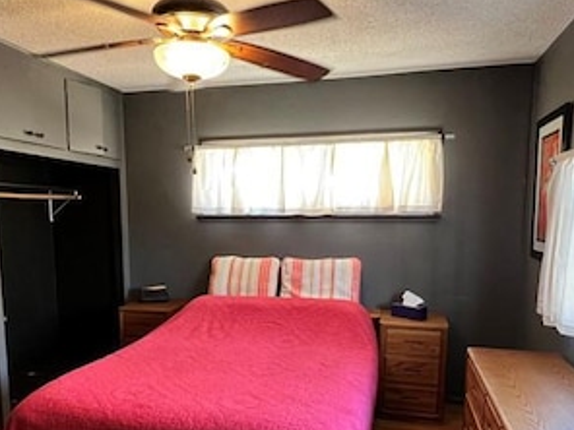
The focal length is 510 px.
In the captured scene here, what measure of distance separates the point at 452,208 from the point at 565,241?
4.63 feet

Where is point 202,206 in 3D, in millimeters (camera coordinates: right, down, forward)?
(-681, -40, 4095)

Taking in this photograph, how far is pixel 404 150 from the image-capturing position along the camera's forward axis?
3.78 metres

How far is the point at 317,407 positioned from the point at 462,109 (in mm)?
2572

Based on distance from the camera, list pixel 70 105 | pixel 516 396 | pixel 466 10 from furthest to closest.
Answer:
pixel 70 105 → pixel 466 10 → pixel 516 396

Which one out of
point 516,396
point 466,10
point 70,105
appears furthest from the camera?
point 70,105

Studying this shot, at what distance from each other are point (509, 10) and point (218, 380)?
2298mm

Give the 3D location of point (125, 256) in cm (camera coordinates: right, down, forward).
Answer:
(-137, 37, 423)

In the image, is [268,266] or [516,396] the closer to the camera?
[516,396]

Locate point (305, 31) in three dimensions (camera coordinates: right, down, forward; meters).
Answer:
(0.09, -0.97, 2.98)

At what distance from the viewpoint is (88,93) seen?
12.7 feet

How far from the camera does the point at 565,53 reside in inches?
118

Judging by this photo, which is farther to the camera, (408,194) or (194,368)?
(408,194)

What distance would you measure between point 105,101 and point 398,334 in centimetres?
282

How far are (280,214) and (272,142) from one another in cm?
54

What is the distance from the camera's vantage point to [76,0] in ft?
8.34

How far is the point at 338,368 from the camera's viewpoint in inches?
96.0

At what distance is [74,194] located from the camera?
4129 mm

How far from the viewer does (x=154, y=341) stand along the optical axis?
285 centimetres

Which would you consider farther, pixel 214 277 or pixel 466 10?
pixel 214 277

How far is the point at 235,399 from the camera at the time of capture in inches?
78.5

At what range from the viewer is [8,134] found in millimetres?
3067

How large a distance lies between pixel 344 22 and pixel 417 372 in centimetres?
219
